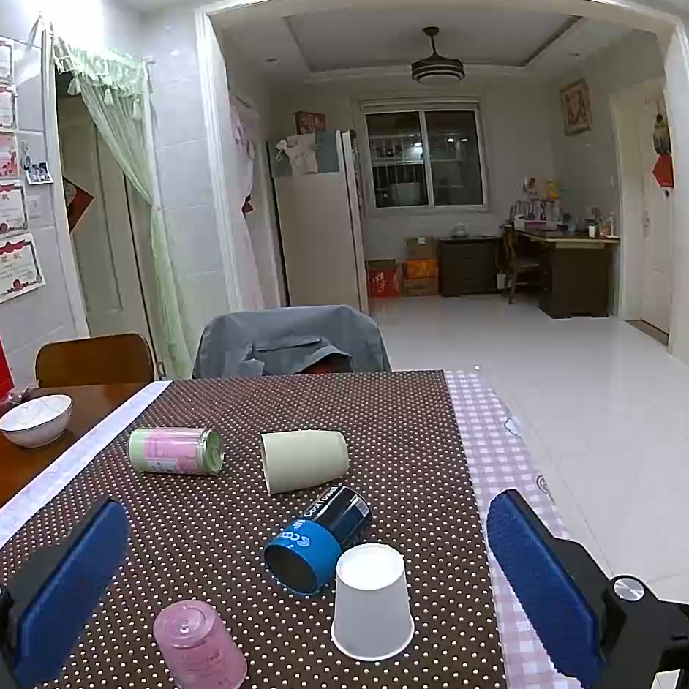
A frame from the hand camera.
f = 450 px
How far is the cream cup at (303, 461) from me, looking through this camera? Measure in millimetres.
548 mm

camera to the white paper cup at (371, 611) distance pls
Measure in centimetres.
30.8 cm

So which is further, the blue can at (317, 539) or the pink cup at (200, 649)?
the blue can

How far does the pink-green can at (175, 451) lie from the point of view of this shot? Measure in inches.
23.9 in

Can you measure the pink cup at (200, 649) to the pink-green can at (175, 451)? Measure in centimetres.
35.2 cm

